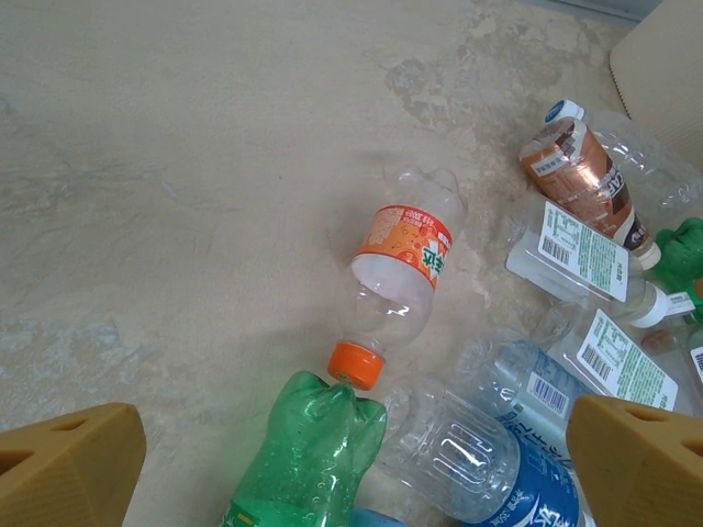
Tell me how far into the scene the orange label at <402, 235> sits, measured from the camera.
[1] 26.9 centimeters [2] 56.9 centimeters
1
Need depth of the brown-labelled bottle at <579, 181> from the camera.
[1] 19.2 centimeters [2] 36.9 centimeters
2
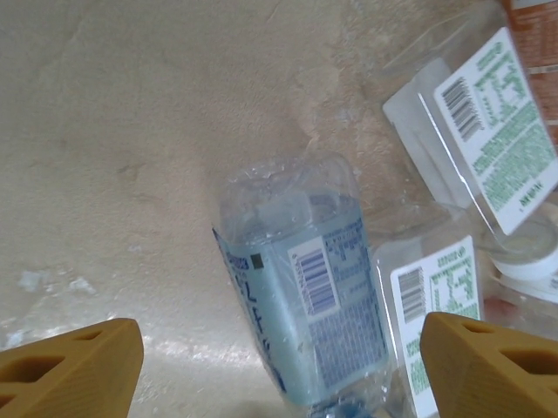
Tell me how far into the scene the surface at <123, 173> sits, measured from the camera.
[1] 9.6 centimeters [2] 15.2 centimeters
2
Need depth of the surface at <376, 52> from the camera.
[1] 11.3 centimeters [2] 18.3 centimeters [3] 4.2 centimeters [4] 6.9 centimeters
2
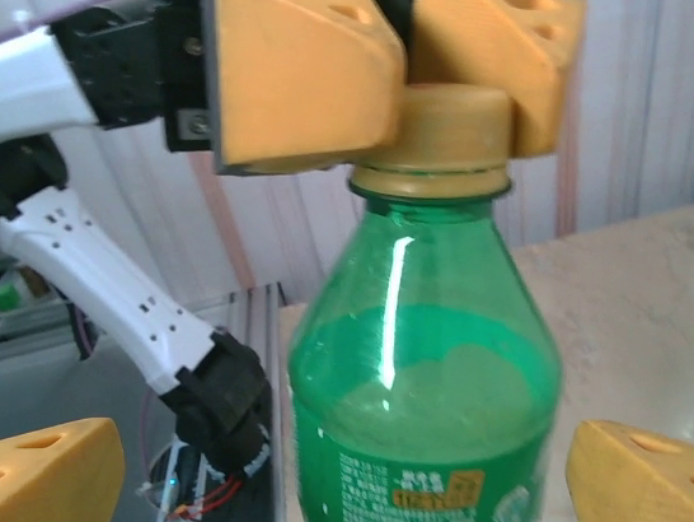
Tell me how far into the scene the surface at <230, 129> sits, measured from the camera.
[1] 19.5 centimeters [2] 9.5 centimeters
2
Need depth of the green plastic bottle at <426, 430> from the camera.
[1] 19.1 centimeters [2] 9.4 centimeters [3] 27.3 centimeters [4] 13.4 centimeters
2
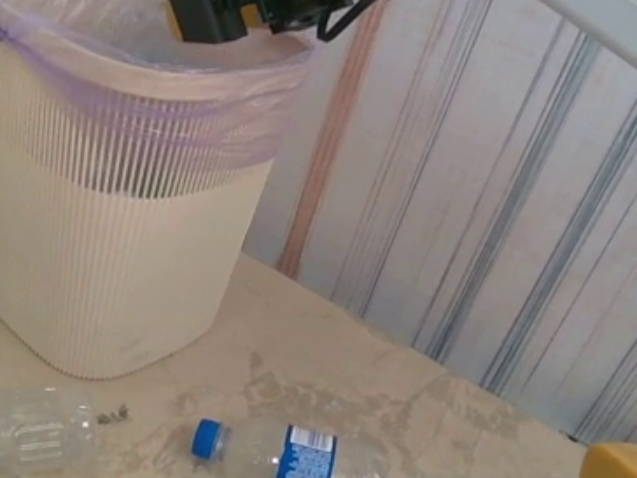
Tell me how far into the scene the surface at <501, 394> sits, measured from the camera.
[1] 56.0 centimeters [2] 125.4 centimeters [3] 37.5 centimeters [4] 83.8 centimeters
4
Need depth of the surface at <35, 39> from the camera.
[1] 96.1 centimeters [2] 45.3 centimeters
2
